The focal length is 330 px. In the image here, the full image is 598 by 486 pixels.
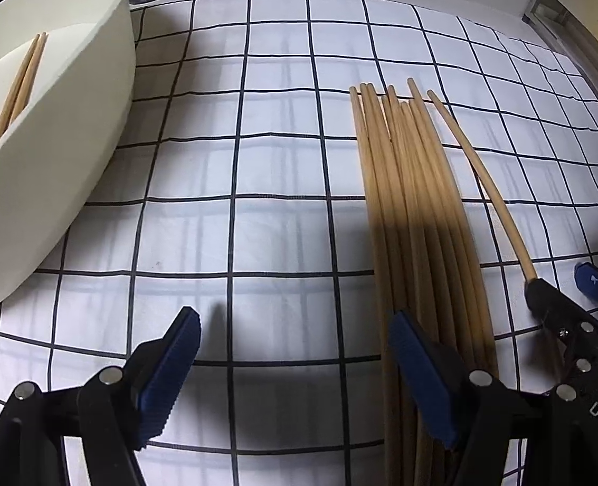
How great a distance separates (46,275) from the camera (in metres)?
0.132

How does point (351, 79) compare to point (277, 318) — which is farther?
point (351, 79)

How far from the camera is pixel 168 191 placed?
0.155m

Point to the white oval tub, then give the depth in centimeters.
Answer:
(102, 106), 11.8 centimeters

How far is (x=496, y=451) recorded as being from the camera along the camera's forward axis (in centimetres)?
4.8

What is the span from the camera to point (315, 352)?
131 mm

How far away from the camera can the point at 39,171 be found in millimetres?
92

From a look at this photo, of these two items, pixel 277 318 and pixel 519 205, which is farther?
pixel 519 205

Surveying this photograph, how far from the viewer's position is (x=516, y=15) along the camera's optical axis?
0.295 m

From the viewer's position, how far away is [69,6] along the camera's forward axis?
16.6 cm

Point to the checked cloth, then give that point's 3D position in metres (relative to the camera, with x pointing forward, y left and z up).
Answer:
(244, 191), at (0.157, 0.027, 0.025)

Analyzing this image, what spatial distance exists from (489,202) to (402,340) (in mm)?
114

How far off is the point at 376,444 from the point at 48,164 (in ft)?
0.576

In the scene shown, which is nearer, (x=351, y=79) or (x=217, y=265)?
(x=217, y=265)

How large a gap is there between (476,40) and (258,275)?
0.270m

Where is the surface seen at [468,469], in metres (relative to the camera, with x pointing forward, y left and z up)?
(0.046, -0.033, -0.045)

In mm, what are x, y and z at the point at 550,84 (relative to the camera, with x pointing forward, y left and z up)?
(213, -245, 150)

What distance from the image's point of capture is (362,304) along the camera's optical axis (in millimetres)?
140

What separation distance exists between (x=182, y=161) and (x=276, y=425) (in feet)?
0.450
